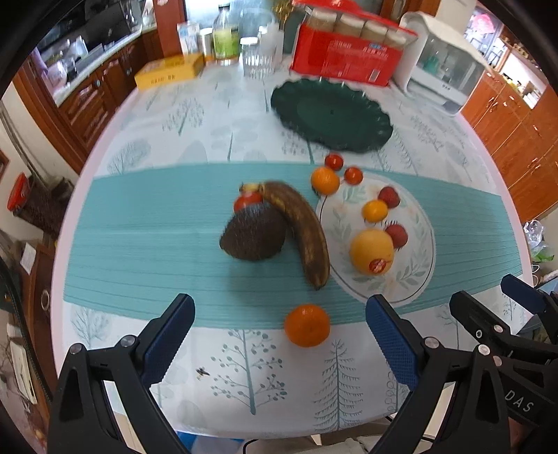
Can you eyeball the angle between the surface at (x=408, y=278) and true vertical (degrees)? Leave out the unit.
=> 90
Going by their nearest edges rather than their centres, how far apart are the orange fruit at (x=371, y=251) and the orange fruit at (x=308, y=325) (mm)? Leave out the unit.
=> 64
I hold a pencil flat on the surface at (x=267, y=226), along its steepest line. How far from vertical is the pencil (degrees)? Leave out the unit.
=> 63
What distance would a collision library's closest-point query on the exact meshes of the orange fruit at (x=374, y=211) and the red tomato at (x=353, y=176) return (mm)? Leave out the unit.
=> 37
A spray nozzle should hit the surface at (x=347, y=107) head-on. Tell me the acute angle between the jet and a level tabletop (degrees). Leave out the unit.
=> 86
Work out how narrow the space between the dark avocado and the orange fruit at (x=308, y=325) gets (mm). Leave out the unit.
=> 58
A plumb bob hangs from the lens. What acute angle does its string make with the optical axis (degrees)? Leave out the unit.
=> 25
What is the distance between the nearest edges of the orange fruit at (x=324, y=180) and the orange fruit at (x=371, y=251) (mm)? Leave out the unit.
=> 70
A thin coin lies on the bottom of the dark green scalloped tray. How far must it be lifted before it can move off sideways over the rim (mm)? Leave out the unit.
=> 18
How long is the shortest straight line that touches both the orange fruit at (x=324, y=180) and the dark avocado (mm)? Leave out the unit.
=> 76
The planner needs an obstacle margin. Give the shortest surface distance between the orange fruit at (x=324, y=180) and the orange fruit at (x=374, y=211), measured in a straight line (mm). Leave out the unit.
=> 43
